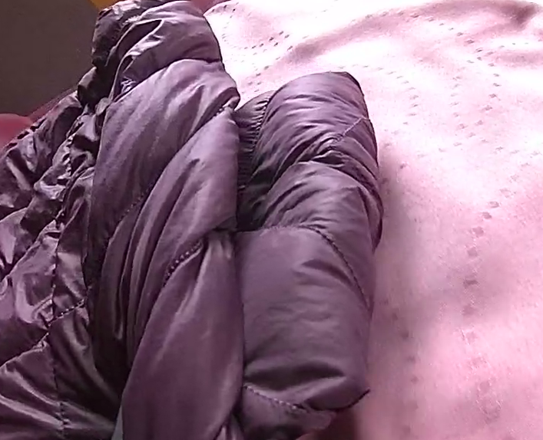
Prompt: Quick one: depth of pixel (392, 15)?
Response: 27.7 cm

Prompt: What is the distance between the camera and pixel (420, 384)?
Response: 12.3 cm

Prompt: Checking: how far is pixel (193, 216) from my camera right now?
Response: 12.0 cm

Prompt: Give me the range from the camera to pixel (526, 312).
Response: 12.4 cm

